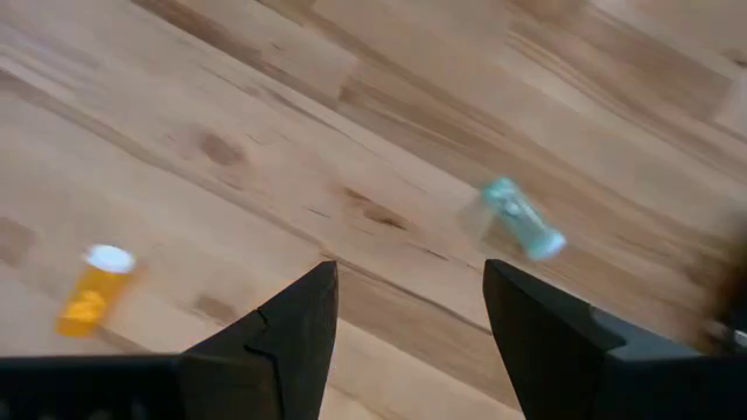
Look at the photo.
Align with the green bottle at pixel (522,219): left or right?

right

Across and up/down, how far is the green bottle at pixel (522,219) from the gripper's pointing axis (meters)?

0.095 m right, then 0.050 m down

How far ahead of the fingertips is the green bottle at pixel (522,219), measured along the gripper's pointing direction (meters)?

~0.167 m

